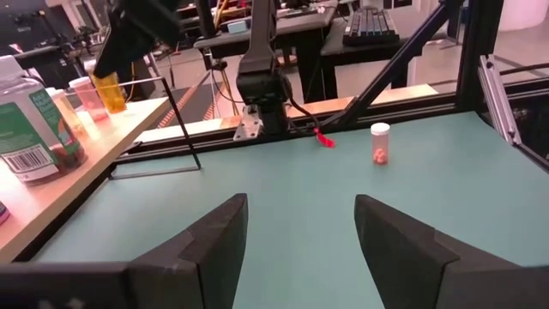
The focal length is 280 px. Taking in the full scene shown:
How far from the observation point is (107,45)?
29.2 cm

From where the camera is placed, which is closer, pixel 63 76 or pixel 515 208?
pixel 515 208

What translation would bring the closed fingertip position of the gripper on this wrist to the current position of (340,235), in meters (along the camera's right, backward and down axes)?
(0.066, -0.225, 0.076)

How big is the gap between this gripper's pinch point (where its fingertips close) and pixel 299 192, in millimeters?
306

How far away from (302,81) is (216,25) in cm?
38.7

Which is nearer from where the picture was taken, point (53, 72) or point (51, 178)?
point (51, 178)

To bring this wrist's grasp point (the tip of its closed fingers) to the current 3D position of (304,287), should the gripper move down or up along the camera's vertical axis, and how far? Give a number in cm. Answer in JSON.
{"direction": "down", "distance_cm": 11.8}

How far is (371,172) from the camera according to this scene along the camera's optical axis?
1.364 feet

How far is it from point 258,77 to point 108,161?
0.896ft

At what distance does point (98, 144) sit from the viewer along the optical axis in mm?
339

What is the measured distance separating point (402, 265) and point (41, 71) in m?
4.336

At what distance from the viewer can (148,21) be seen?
25.6cm

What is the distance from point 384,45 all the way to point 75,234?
32.76 inches

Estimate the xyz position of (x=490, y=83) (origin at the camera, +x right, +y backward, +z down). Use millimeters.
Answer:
(341, -439, -117)

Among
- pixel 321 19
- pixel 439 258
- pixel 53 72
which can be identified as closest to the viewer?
pixel 439 258

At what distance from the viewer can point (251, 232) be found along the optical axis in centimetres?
36.8

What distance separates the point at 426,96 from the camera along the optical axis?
556 millimetres

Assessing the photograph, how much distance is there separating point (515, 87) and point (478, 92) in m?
0.105

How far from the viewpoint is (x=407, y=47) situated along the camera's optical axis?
447 millimetres

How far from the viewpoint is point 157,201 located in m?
0.470

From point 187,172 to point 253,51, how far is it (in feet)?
0.833

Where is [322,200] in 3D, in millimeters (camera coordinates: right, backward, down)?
(63, -389, 61)

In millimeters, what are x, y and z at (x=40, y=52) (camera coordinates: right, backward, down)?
(-2697, -3135, -1189)

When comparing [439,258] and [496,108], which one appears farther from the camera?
[496,108]

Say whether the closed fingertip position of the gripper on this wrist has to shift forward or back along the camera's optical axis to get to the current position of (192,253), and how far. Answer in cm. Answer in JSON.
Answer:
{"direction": "back", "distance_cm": 4.8}

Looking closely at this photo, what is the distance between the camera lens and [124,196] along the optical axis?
501mm

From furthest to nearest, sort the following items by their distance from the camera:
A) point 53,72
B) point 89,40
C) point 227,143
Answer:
point 89,40 > point 53,72 > point 227,143
